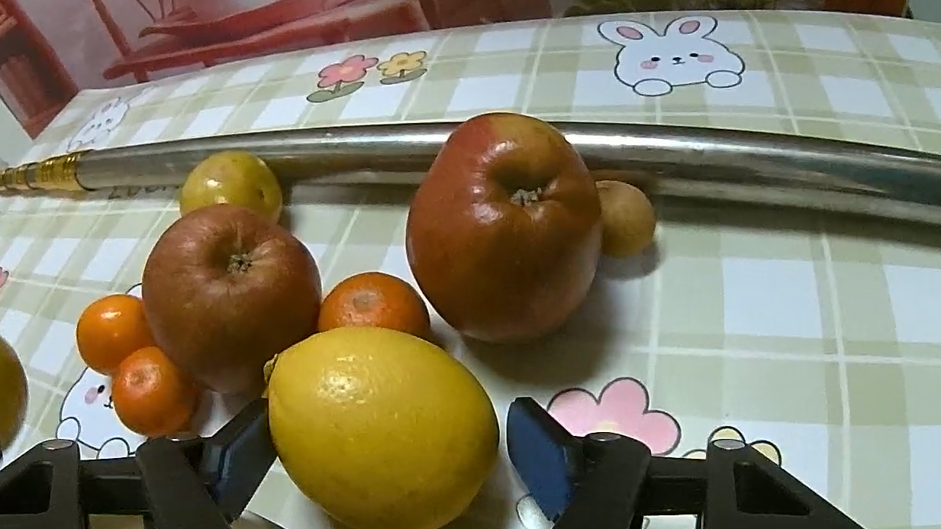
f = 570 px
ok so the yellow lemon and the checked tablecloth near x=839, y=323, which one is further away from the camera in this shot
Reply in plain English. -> When the yellow lemon and the checked tablecloth are compared by camera distance, the farther is the checked tablecloth.
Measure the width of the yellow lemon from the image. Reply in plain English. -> A gripper closing on the yellow lemon needs an opening of about 4.9 centimeters.
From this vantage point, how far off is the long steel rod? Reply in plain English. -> The long steel rod has a depth from the camera of 17.8 centimeters.
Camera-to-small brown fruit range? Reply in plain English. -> The photo places the small brown fruit at a depth of 18.9 centimeters.
